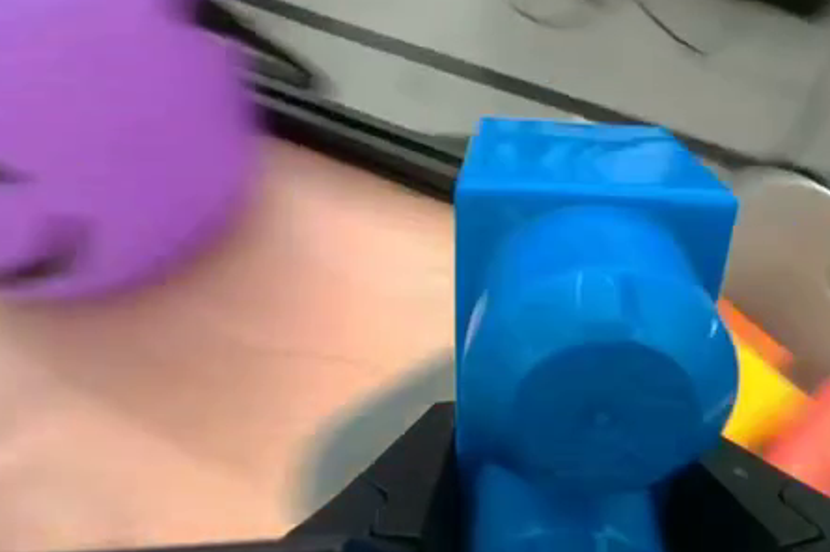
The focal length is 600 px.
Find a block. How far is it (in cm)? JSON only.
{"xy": [592, 362], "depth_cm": 6.1}
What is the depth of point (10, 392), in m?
0.238
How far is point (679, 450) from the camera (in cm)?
6.7
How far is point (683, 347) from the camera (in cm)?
6.1
